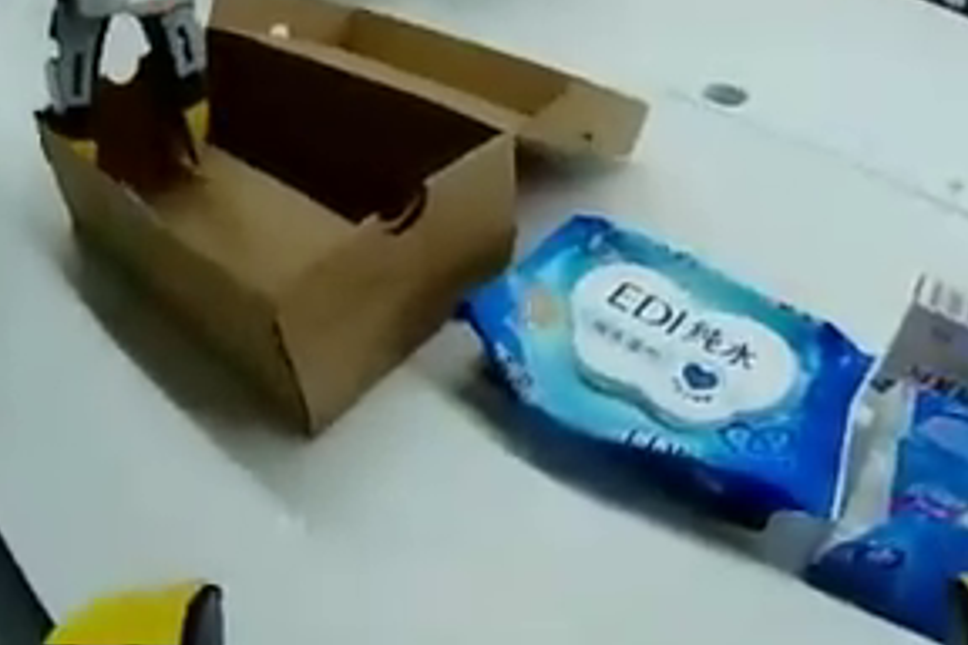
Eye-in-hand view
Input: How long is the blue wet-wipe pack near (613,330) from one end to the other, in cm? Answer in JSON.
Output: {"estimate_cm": 17.4}
